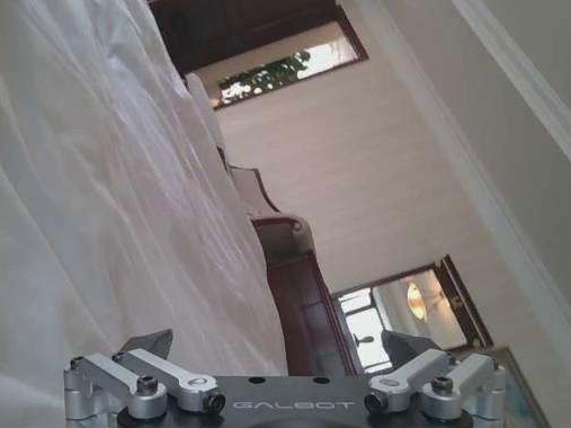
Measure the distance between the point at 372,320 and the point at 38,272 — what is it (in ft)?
10.943

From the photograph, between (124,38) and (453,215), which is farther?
(453,215)

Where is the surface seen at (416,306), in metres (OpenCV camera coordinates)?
(0.993, 0.712, 3.396)

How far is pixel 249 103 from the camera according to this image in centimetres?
470.5

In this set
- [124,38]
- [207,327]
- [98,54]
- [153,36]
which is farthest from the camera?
[153,36]

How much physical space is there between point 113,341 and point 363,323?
3.241m

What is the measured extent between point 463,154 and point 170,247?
3889mm

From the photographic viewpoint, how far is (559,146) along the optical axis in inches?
111.63

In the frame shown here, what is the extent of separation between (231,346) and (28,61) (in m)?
0.497

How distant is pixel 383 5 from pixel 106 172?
514.8 cm

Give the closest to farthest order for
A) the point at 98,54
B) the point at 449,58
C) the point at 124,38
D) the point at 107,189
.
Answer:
the point at 107,189 → the point at 98,54 → the point at 124,38 → the point at 449,58

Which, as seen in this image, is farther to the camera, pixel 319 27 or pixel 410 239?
pixel 319 27

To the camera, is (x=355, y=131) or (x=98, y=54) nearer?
(x=98, y=54)

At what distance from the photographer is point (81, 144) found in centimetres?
36.9

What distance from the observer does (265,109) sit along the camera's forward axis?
461.8cm

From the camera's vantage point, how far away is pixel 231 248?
991 millimetres

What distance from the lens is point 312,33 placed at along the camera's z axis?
5.222m

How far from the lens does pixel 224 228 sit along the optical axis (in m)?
1.020

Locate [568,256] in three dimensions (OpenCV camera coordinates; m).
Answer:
(1.898, 0.289, 3.062)

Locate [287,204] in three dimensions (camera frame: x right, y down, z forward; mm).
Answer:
(17, -82, 4039)

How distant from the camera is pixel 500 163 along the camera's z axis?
354.8 centimetres

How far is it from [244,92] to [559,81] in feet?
9.433

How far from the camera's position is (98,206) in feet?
1.178
